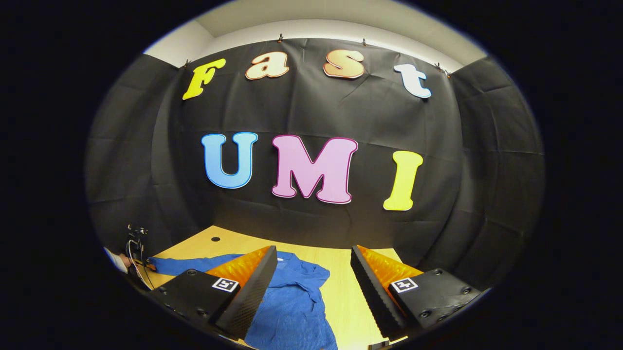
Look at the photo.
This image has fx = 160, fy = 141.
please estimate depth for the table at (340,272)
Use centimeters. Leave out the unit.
57.0
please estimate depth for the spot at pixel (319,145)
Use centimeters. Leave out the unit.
65.3
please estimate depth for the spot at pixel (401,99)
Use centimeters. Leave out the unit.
58.8
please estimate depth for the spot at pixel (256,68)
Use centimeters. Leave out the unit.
58.9
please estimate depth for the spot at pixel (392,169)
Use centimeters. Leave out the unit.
64.2
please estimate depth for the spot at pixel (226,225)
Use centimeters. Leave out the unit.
81.6
